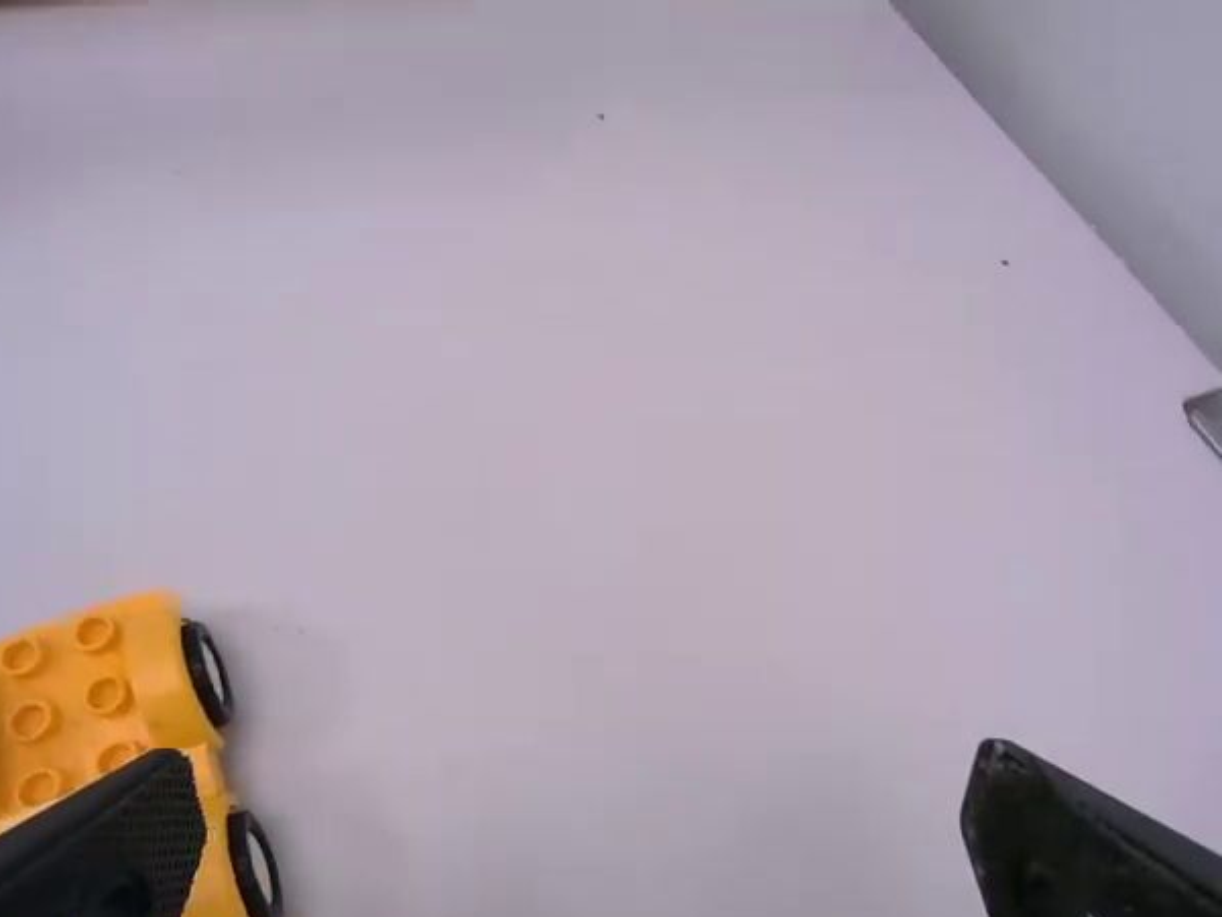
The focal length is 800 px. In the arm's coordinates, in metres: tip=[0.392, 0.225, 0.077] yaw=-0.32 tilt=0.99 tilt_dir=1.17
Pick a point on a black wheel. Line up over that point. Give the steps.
Black wheel: pixel (249, 842)
Where the gripper would land: (526, 878)
Gap right in the image ≈ -0.062 m
Gap up in the image ≈ 0.006 m
Image right, in the arm's axes = (cos(yaw), sin(yaw)) = (cos(-0.32), sin(-0.32)) = (0.949, -0.315)
Image up, in the arm's axes = (-sin(yaw), cos(yaw)) = (0.315, 0.949)
Move = gap right × image right + gap up × image up = -0.062 × (0.949, -0.315) + 0.006 × (0.315, 0.949) = (-0.057, 0.025) m
Goal = tip + move = (0.392, 0.225) + (-0.057, 0.025) = (0.335, 0.250) m
Distance to move = √((-0.057)² + 0.025²) = 0.062 m
Already lined up (within 0.02 m)? 0.062 ≥ 0.02, so no
